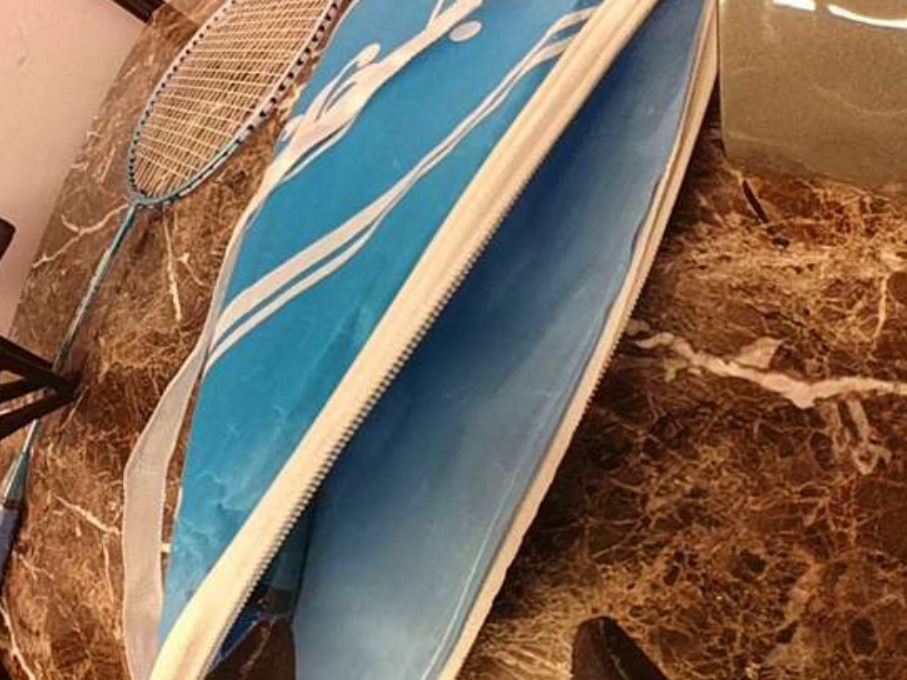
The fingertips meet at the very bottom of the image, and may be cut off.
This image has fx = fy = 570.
Question: From the camera, how far is the racket near <234, 72>?
Answer: Around 35.9 cm

Question: Which way is the racket near <234, 72>, left or right of the gripper jaws?
Answer: Left

Question: How far is the blue handle near <0, 535> from the end of the gripper fingers?
Answer: Around 43.3 cm

